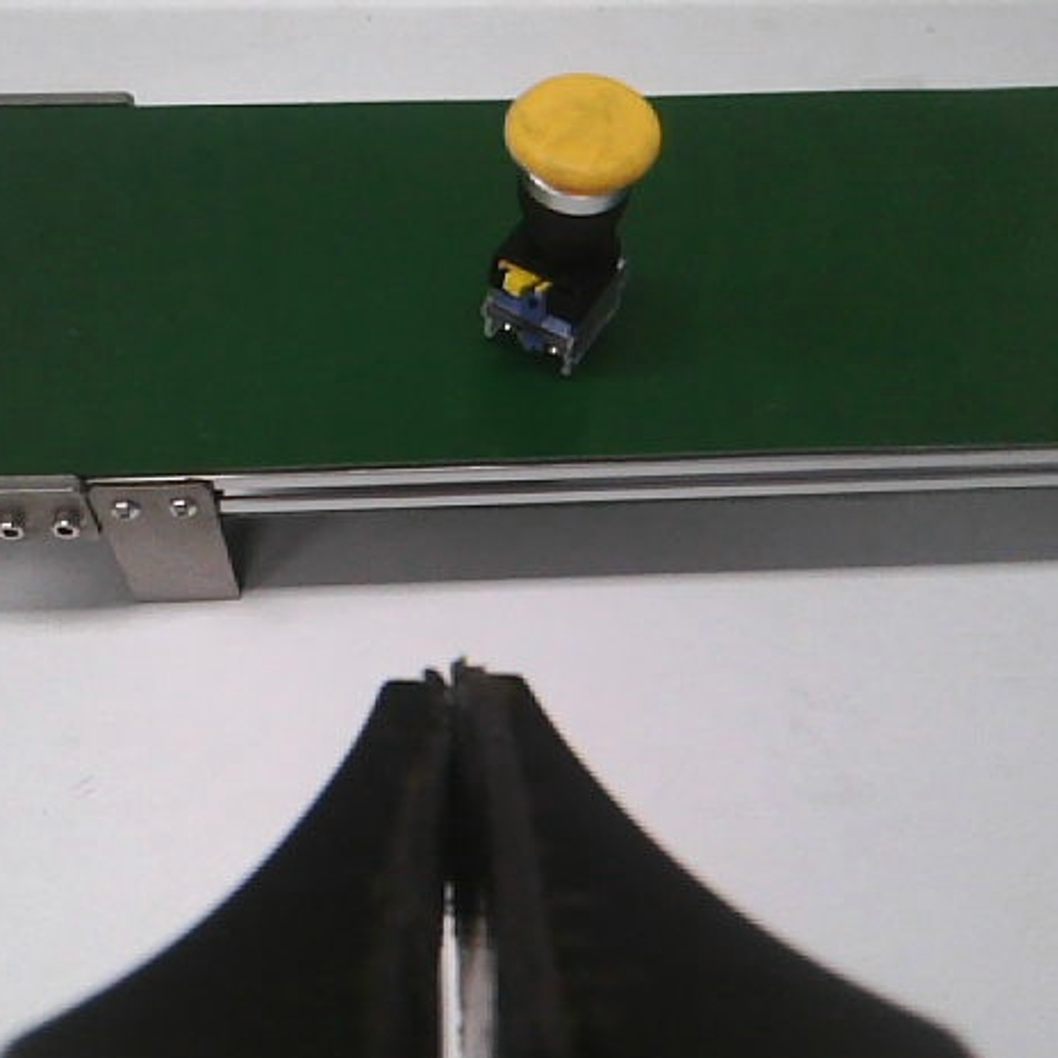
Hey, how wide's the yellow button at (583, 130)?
From the image, the width of the yellow button at (583, 130) is estimated at 37 millimetres.
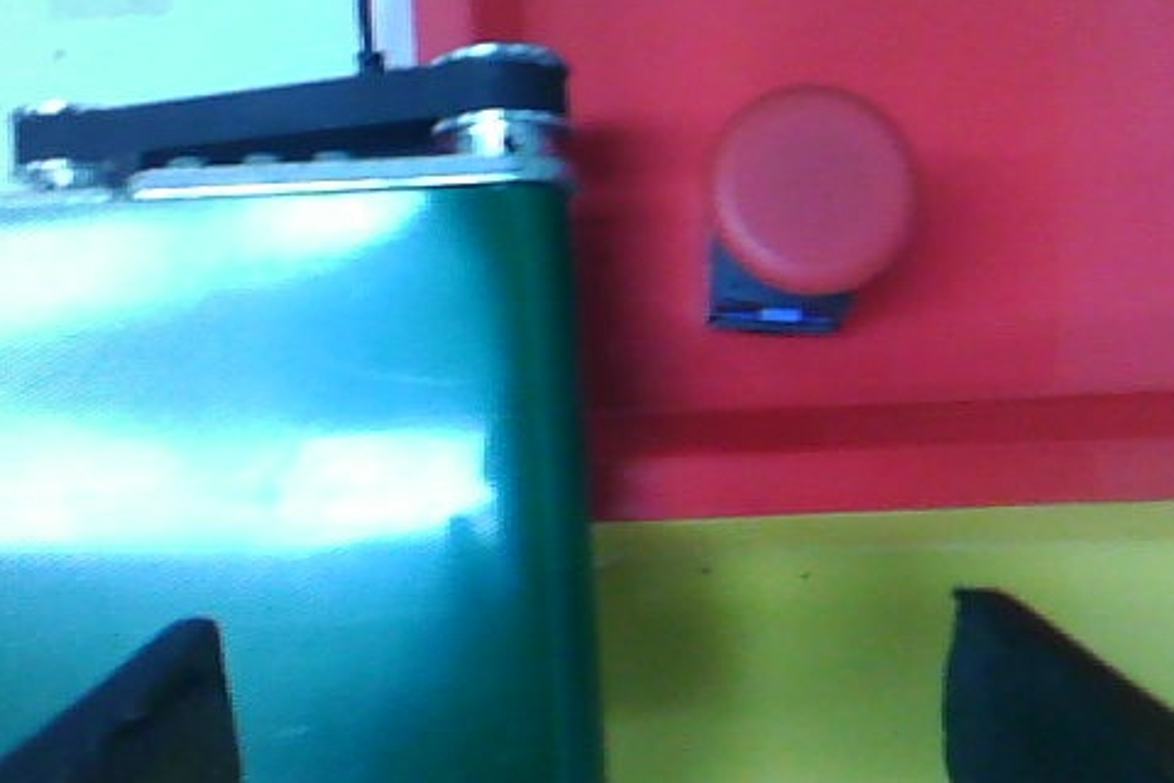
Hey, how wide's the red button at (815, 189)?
From the image, the width of the red button at (815, 189) is estimated at 35 millimetres.
